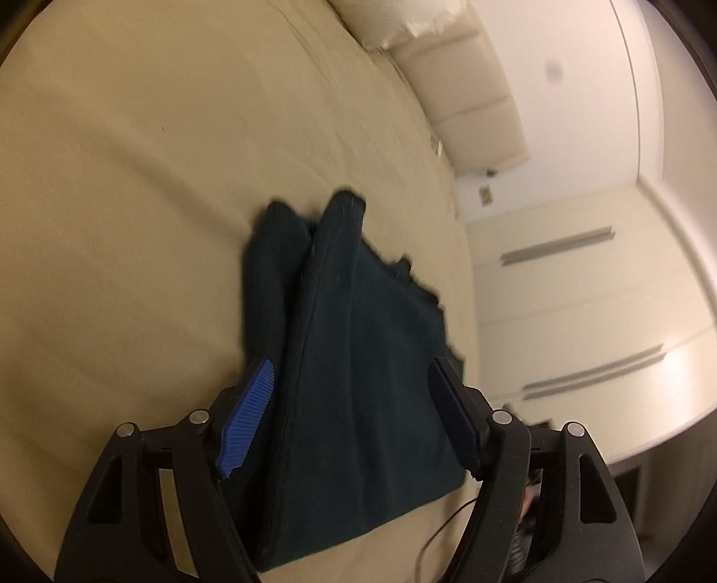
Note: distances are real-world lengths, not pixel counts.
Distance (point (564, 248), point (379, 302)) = 2088mm.
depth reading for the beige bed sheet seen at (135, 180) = 98mm.
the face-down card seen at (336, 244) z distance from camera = Face-down card not found.
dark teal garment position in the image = (359, 359)
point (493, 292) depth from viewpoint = 1820mm.
